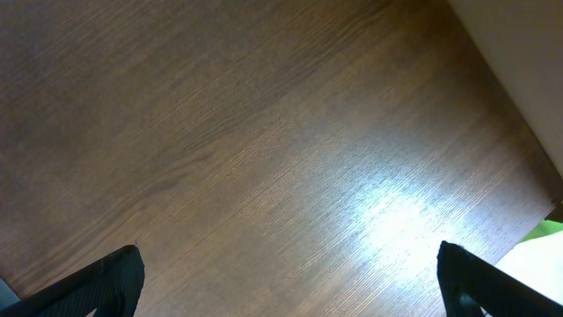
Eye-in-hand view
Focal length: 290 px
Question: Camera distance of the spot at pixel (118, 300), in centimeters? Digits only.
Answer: 8.3

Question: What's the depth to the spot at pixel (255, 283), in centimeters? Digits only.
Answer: 35.7

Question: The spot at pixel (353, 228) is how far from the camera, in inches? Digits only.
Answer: 14.7

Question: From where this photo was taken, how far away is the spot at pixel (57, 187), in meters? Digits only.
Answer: 0.319

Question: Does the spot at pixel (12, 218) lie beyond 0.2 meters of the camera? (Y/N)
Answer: Y

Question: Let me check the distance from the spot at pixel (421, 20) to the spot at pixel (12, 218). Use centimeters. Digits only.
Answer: 55.2

